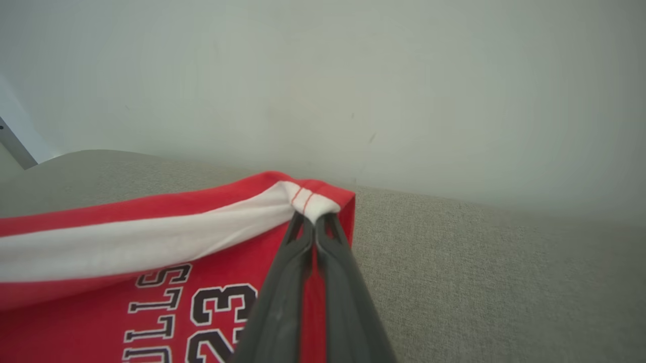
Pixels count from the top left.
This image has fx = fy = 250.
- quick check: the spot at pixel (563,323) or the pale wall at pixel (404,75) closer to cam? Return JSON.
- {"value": "spot at pixel (563,323)"}
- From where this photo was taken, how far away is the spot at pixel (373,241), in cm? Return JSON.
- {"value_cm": 19.5}
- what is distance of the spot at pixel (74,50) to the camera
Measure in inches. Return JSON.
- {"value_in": 19.6}
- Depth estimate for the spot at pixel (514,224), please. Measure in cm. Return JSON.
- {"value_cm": 21.3}
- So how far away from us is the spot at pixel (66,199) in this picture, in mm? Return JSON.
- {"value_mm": 239}
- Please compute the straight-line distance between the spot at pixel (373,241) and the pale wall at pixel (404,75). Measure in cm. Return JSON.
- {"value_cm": 24.3}
